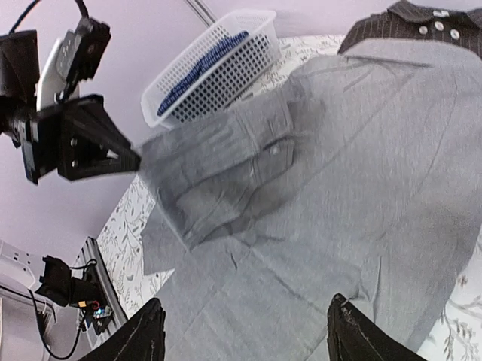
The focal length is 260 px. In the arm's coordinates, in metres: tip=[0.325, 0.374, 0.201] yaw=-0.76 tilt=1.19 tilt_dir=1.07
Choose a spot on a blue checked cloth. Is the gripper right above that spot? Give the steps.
Blue checked cloth: at (228, 43)
Going straight down, the gripper lands at: (346, 325)
Gap right in the picture ≈ -0.053 m
Gap up in the picture ≈ 0.434 m
Picture right, in the arm's axes = (cos(yaw), sin(yaw)) = (cos(-0.76), sin(-0.76)) = (0.725, -0.689)
Picture up, in the arm's axes = (-sin(yaw), cos(yaw)) = (0.689, 0.725)
Move = gap right · picture right + gap up · picture up = -0.053 · (0.725, -0.689) + 0.434 · (0.689, 0.725) = (0.261, 0.351) m
Goal = tip + move = (0.325, 0.374) + (0.261, 0.351) = (0.586, 0.725) m
Length of the move = √(0.261² + 0.351²) = 0.437 m
Lined up (within 0.02 m)? 0.437 ≥ 0.02, so no
